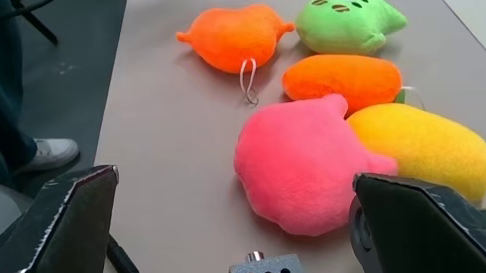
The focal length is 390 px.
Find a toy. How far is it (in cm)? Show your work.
Location: (300, 156)
Edges: (252, 208), (349, 128)
Size in the image = sqrt((349 - 252)^2 + (208 - 128)^2) = 126 px
True size ≈ 8.3 cm
Distance from the camera = focal length * true size / size in the image = 390 * 8.3 / 126 = 25.7 cm
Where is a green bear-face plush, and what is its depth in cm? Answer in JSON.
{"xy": [350, 22], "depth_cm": 36.0}
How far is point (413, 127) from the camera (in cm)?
26.9
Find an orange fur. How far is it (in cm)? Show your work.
Location: (368, 81)
Edges: (283, 84), (401, 84)
Size in the image = 401 - 283 = 118 px
True size ≈ 9.6 cm
Distance from the camera = focal length * true size / size in the image = 390 * 9.6 / 118 = 31.7 cm
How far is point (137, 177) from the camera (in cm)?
29.2
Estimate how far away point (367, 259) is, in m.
0.20
